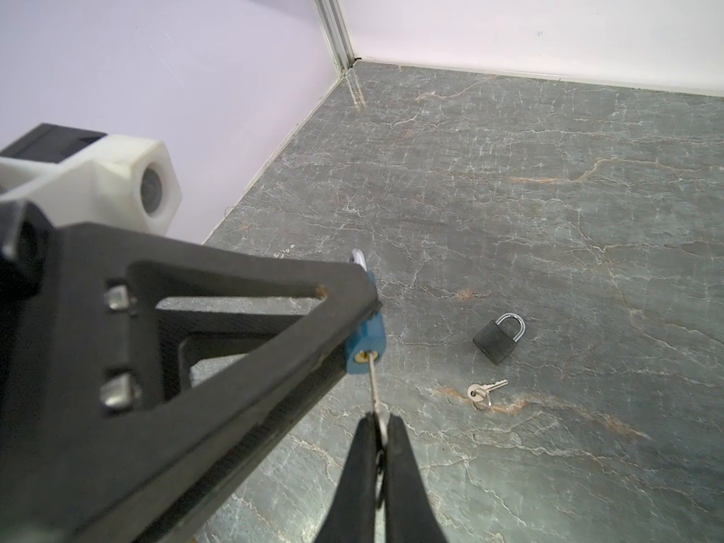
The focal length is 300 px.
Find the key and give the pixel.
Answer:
(373, 386)

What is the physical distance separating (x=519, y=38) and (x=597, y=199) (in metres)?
0.294

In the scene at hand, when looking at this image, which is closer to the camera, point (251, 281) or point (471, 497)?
point (251, 281)

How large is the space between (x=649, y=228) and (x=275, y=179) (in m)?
0.529

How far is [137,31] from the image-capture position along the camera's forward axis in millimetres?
408

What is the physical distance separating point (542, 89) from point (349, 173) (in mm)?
319

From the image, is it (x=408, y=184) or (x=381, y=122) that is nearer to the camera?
(x=408, y=184)

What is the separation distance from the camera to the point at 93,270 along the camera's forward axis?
7.3 centimetres

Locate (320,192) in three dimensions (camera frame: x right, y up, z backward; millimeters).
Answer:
(-65, 120, -493)

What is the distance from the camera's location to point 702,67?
358 millimetres

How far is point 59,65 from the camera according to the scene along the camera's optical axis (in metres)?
0.367

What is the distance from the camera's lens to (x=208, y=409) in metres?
0.064

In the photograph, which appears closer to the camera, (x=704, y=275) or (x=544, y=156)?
(x=704, y=275)

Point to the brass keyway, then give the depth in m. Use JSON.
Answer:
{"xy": [364, 356], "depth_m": 0.103}

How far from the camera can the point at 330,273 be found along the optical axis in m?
0.098

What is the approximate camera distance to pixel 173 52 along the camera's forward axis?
1.455ft

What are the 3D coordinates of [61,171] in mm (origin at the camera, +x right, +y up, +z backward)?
(-101, 32, -108)

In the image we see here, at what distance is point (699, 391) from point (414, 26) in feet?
2.056

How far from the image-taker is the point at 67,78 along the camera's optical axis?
1.232 ft
